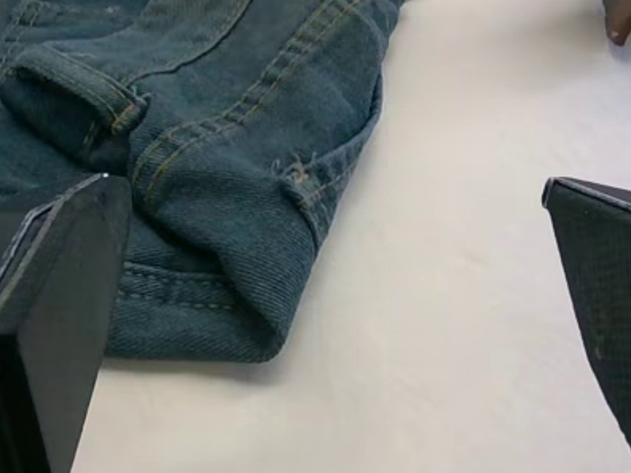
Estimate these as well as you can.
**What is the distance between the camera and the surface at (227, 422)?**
Approx. 0.168 m.

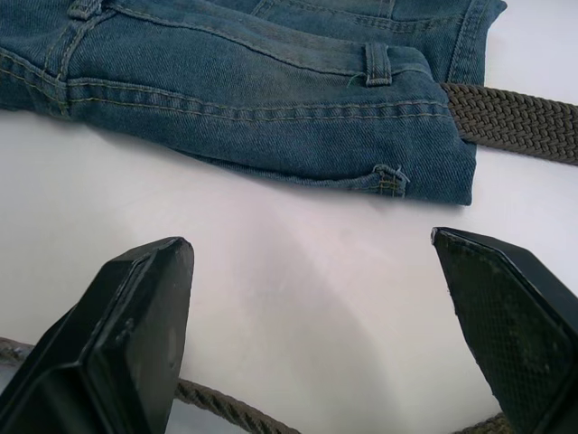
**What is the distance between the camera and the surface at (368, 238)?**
Approx. 0.158 m.

